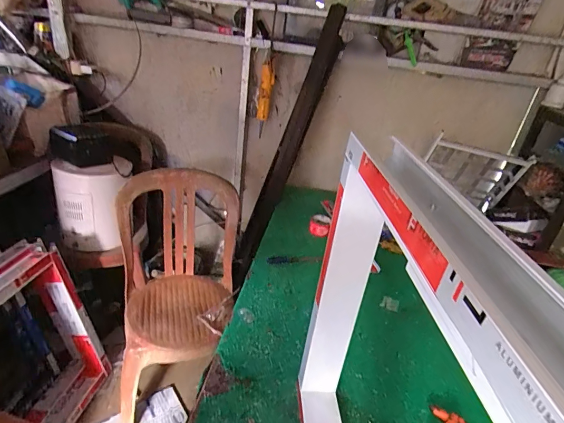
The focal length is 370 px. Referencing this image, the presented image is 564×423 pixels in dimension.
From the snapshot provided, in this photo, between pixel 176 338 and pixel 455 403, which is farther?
pixel 176 338

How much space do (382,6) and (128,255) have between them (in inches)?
53.26

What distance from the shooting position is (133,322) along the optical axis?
1166mm

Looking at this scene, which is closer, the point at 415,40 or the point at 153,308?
the point at 153,308

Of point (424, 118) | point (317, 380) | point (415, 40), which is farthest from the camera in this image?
point (424, 118)

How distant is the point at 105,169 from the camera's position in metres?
1.317

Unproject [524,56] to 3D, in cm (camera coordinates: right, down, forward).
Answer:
(92.6, -59.2, 140.6)

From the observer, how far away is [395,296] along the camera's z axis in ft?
3.690

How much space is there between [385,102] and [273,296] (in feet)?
3.275

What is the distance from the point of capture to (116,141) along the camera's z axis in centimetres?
132.2

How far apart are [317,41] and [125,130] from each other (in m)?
0.846

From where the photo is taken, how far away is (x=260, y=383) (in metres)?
0.813

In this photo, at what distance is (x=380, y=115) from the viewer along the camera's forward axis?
161.9 cm

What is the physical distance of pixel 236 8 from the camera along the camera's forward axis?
1282 millimetres

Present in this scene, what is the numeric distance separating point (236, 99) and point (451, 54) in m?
0.863

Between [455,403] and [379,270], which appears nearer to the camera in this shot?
[455,403]

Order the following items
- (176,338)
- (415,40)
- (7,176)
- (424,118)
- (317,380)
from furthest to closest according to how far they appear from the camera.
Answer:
(424,118) → (415,40) → (7,176) → (176,338) → (317,380)

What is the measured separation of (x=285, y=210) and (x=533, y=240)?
89.5cm

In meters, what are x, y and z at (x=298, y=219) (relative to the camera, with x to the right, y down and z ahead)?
(0.066, 0.030, 1.468)

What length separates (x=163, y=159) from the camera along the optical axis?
1703mm

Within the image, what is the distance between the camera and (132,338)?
1123 mm

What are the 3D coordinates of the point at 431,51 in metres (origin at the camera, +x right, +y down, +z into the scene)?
(0.587, -0.626, 1.446)

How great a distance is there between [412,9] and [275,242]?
101.4 cm
